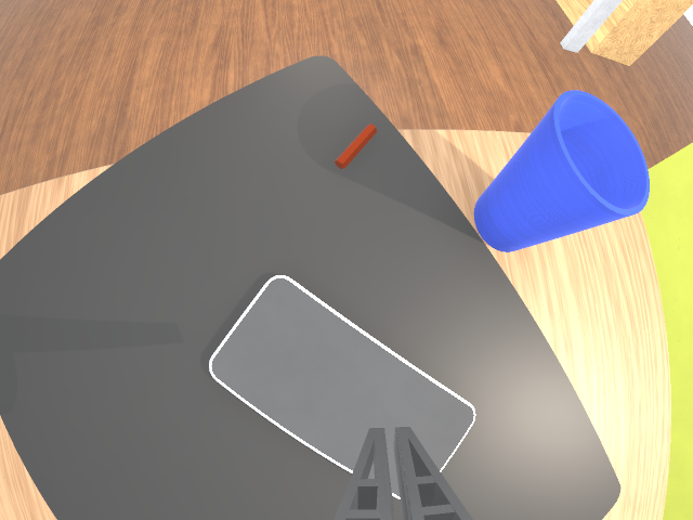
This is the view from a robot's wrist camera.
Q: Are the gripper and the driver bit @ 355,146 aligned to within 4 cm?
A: No.
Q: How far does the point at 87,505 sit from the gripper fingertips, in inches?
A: 9.3 in.
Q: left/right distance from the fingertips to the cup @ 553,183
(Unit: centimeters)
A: Right: 8.1 cm.
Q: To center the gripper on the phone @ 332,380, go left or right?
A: Left.
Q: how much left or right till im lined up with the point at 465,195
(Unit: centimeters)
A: Right: 6.8 cm.
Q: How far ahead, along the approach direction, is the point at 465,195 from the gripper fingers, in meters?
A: 0.155 m.
